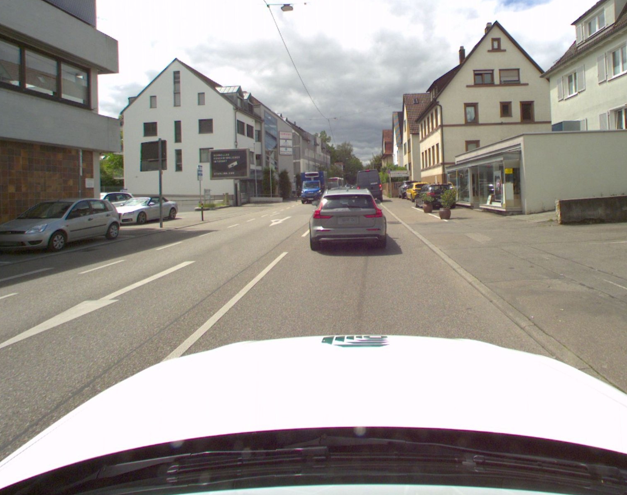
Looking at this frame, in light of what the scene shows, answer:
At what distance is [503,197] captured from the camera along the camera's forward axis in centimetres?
1526

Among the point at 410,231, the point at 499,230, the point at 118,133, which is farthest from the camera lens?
the point at 118,133

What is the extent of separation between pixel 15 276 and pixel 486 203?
16.9 metres

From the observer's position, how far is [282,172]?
52264 mm

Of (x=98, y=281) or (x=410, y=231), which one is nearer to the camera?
(x=98, y=281)

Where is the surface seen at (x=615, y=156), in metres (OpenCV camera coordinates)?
(11.56, -3.36, 14.03)

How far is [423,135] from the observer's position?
120 feet

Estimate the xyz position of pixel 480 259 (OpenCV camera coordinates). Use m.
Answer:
(3.24, 0.21, 7.63)

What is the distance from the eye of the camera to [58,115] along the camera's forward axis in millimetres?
15558

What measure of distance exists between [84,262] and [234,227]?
7.52m

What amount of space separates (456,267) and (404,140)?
159ft

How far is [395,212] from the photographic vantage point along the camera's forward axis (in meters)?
21.1

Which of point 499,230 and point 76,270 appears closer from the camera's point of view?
point 76,270

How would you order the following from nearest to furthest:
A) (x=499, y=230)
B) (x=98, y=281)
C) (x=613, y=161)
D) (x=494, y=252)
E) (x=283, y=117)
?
(x=98, y=281)
(x=494, y=252)
(x=499, y=230)
(x=613, y=161)
(x=283, y=117)

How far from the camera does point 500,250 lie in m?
8.32

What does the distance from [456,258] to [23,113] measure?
49.1 feet

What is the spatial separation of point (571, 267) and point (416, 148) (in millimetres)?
40619

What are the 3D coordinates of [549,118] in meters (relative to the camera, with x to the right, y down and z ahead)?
(17.93, -9.57, 27.93)

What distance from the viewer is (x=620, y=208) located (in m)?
11.7

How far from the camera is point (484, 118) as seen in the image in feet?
93.5

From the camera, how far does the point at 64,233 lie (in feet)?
40.6

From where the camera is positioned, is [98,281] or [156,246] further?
[156,246]

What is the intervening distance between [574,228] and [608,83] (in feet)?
38.4
